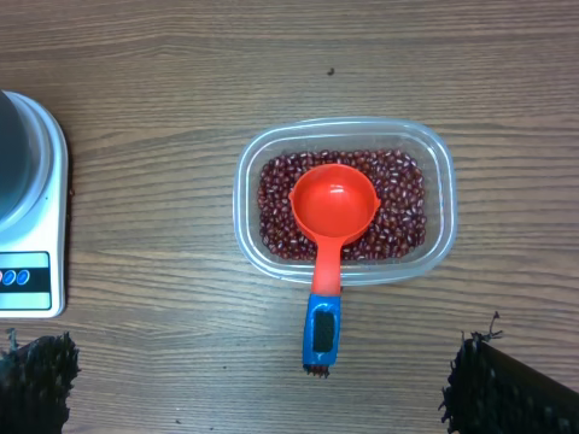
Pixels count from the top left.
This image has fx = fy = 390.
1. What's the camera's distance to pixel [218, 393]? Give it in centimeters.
34.7 centimeters.
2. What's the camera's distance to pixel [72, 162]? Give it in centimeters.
38.3 centimeters.
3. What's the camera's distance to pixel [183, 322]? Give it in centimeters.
35.7 centimeters.
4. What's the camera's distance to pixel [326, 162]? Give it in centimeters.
32.7 centimeters.
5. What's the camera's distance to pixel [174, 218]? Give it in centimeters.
36.9 centimeters.
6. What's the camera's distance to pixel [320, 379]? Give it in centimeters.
34.3 centimeters.
